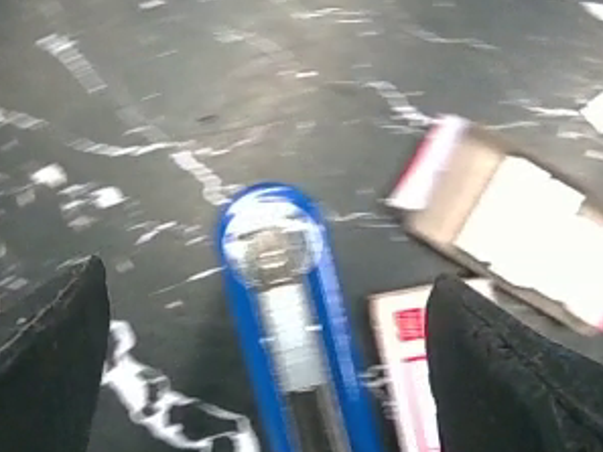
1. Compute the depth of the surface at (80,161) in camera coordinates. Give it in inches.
Close to 10.7in.
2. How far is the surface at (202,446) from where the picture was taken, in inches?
Roughly 10.7in from the viewpoint.
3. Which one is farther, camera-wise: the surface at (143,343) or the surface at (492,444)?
The surface at (143,343) lies farther out.
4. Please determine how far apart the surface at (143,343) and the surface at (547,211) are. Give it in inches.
It comes to 5.6in.
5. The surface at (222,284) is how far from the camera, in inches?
Close to 10.7in.
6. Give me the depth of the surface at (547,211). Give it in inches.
Estimated at 10.3in.
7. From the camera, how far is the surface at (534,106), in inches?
I'd say 10.7in.
